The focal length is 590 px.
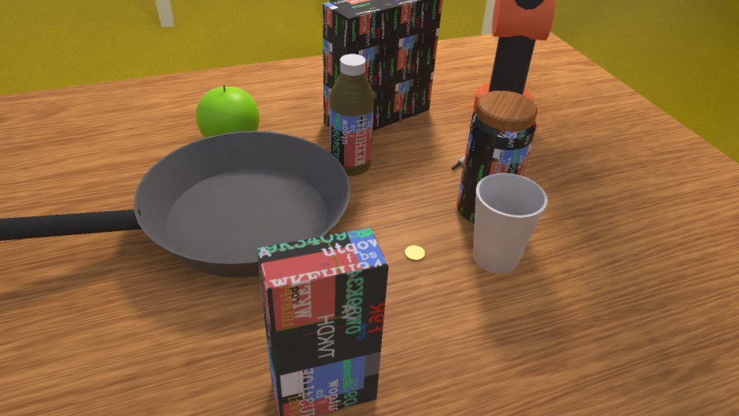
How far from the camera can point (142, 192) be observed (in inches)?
25.98

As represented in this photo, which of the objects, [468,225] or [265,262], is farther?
[468,225]

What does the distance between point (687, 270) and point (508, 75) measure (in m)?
0.352

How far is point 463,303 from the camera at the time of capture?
0.609 m

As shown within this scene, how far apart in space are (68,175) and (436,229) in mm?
469

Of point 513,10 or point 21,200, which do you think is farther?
point 513,10

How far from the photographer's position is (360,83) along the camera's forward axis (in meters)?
0.697

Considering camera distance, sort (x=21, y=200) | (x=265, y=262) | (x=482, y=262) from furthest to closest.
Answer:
(x=21, y=200)
(x=482, y=262)
(x=265, y=262)

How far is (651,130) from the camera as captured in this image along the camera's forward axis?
2.916ft

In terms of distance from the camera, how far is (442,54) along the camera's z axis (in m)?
1.059

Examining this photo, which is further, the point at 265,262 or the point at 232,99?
the point at 232,99

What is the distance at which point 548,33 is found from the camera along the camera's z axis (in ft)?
2.584

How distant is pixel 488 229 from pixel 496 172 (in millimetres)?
75

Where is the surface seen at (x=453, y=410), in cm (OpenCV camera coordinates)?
(7.3, 17.7, 51.4)

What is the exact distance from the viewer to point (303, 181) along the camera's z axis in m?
0.749

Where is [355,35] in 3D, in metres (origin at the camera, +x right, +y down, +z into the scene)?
(-0.017, -0.217, 0.736)

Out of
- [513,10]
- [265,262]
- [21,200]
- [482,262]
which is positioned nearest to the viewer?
[265,262]

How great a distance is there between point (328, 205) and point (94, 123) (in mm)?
386

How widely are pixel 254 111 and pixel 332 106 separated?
12.4cm

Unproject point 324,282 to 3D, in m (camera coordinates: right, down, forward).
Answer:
(-0.031, 0.051, 0.401)

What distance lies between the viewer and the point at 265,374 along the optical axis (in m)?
0.534

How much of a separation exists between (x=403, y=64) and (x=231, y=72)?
318 millimetres

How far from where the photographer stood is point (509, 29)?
78.9 centimetres
